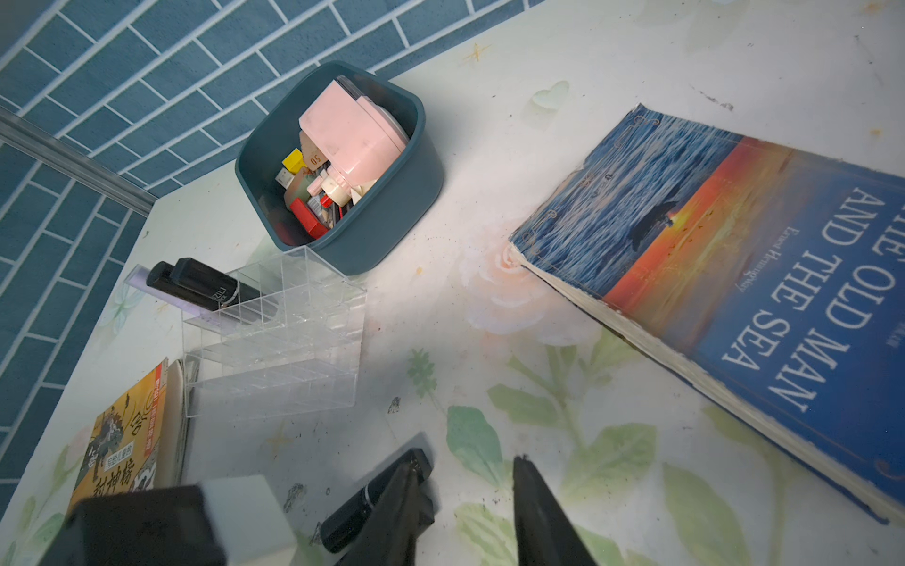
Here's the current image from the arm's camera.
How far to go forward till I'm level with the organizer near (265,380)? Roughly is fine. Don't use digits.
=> One hundred seventy millimetres
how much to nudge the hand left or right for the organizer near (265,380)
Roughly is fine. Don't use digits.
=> Left one hundred eighty-three millimetres
